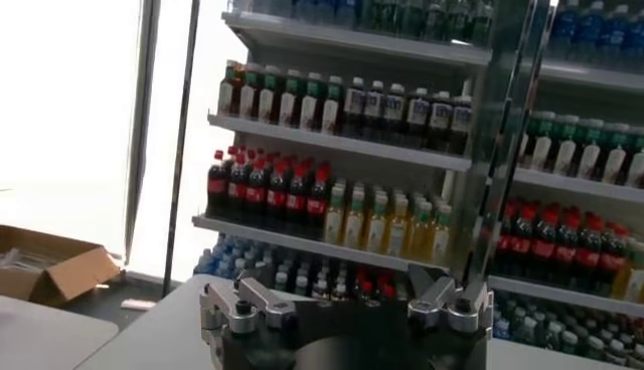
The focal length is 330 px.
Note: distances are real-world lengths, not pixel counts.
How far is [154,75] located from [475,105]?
5.225ft

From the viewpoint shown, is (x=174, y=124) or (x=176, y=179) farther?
(x=174, y=124)

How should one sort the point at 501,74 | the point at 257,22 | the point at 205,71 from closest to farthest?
the point at 501,74 < the point at 257,22 < the point at 205,71

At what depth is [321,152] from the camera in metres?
1.431

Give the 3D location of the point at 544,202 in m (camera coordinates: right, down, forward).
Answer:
(0.899, 0.049, 1.328)

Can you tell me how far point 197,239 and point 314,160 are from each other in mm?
812

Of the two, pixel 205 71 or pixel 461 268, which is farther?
pixel 205 71

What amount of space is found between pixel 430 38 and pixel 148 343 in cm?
112.1

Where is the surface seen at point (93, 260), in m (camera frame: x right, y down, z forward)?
(-1.235, 0.379, 1.773)

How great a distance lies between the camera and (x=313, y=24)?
3.580ft

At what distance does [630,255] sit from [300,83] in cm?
120.1

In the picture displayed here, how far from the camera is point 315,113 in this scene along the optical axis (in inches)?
43.82

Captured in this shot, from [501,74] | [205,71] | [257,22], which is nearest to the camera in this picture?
[501,74]

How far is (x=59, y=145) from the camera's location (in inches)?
74.59

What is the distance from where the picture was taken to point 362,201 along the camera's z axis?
110.6cm

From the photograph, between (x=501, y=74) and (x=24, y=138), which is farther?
(x=24, y=138)

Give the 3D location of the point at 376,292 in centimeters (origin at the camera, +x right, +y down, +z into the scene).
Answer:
(18.8, 34.9, 114.1)

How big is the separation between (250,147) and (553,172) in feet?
3.783

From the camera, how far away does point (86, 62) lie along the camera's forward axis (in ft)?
5.938

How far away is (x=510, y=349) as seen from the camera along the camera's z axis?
54.6 centimetres

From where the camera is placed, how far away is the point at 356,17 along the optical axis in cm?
110.4

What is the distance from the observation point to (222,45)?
1.641 meters

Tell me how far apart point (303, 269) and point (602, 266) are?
0.984 meters
